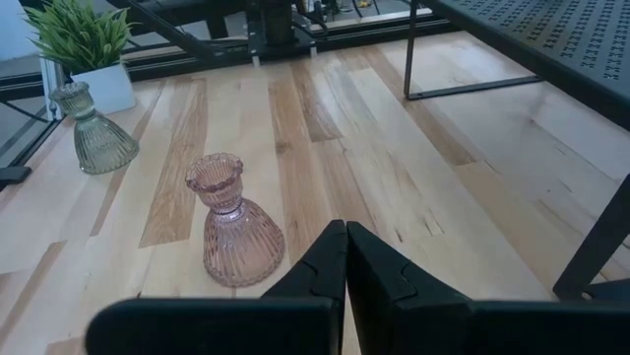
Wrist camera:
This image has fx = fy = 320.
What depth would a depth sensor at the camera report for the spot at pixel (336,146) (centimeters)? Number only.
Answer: 36.9
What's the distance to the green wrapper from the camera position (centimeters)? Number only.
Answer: no green wrapper in this image
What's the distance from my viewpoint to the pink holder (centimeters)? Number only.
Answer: 23.3
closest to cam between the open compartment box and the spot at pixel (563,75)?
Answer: open compartment box not found
